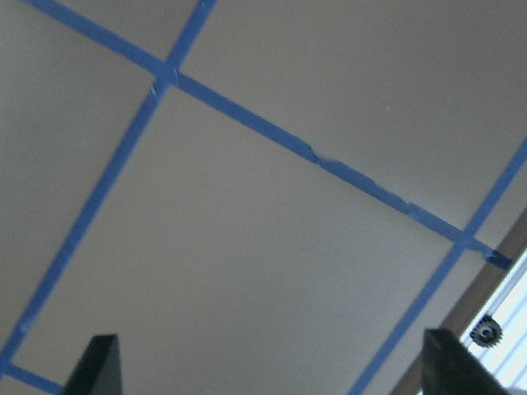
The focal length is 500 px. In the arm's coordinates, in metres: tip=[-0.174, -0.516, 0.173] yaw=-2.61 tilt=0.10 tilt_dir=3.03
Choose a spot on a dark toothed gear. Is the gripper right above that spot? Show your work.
Dark toothed gear: pixel (487, 334)
Spot straight below the gripper: (227, 204)
Error right in the image ≈ 0.188 m
Error up in the image ≈ -0.105 m
Image right, in the arm's axes = (cos(yaw), sin(yaw)) = (cos(-2.61), sin(-2.61)) = (-0.862, -0.507)
Image up, in the arm's axes = (-sin(yaw), cos(yaw)) = (0.507, -0.862)
Move = error right × image right + error up × image up = 0.188 × (-0.862, -0.507) + (-0.105) × (0.507, -0.862) = (-0.215, -0.005) m
Target = tip + move = (-0.174, -0.516) + (-0.215, -0.005) = (-0.389, -0.521) m
Length of the move = √((-0.215)² + (-0.005)²) = 0.215 m
Lined up (within 0.02 m)? 0.215 ≥ 0.02, so no
